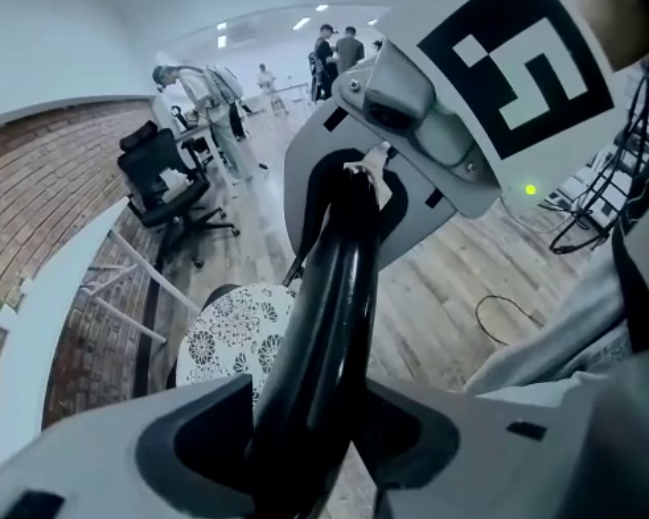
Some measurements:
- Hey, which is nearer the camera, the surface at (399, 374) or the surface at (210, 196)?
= surface at (399, 374)
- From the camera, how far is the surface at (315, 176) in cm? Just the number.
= 12.3
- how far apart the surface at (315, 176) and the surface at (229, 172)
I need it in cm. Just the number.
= 244.3
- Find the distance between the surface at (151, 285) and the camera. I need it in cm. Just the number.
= 109.9
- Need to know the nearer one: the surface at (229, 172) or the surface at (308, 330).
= surface at (308, 330)
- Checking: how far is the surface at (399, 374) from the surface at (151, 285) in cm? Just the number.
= 163.2
